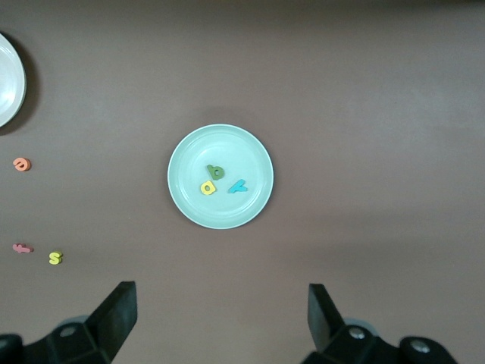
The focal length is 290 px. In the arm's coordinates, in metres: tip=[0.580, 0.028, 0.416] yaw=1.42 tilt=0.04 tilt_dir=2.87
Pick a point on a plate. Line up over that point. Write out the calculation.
Plate: at (239, 170)
Going straight down, the gripper lands at: (235, 198)
Error right in the picture ≈ 0.009 m
Error up in the picture ≈ 0.055 m
Picture right, in the arm's axes = (cos(yaw), sin(yaw)) = (cos(1.42), sin(1.42)) = (0.150, 0.989)
Picture up, in the arm's axes = (-sin(yaw), cos(yaw)) = (-0.989, 0.150)
Move = error right · picture right + error up · picture up = 0.009 · (0.150, 0.989) + 0.055 · (-0.989, 0.150) = (-0.053, 0.017) m
Target = tip + move = (0.580, 0.028) + (-0.053, 0.017) = (0.527, 0.045) m
Distance to move = √((-0.053)² + 0.017²) = 0.056 m
Lined up before the move (within 0.02 m)? 0.056 ≥ 0.02, so no
